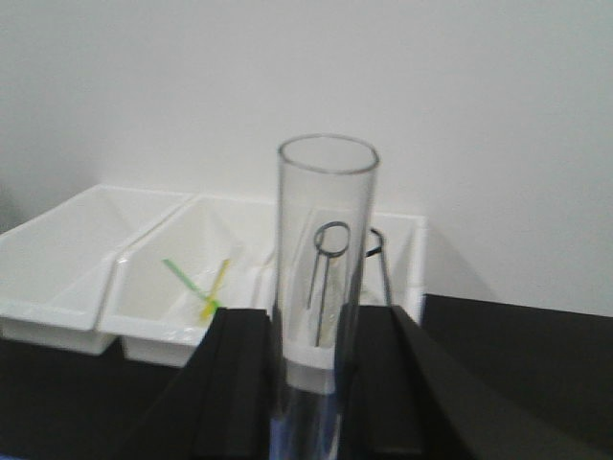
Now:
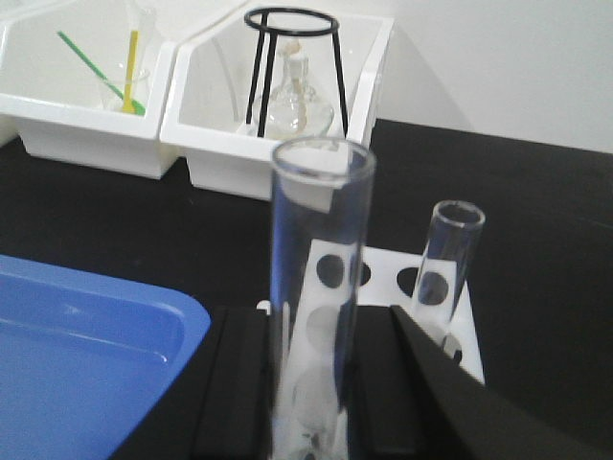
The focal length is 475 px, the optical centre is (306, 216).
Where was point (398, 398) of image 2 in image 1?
on the gripper
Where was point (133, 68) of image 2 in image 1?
[220, 283]
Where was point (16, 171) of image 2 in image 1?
[126, 376]
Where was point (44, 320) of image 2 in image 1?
out of view
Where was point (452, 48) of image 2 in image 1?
[474, 238]
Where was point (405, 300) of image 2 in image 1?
out of view
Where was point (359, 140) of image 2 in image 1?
hidden
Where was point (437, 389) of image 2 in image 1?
on the gripper
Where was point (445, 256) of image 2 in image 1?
out of view
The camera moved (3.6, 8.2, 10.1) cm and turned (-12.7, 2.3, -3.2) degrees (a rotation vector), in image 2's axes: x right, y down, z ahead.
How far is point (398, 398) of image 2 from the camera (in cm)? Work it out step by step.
Same point in image 1: it moves with the camera, so can't triangulate
Depth by eye ~ 8.3 cm
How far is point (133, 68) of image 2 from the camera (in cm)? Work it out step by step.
Same point in image 1: (220, 283)
Lens distortion: small
Corrected for the turn = (220, 283) rotated by (12.7, -2.3, 3.2) degrees = (200, 172)
Shift in y = 172 - 68 = 104 px
Pixels from centre = 172 - 216 = -44 px
Depth = (focal length * move down - pixels from centre * move ahead) / shift = (475 * 8.2 - (-44) * 10.1) / 104 = (3895 - (-444.4)) / 104 = 4339.4 / 104 = 41.7 cm
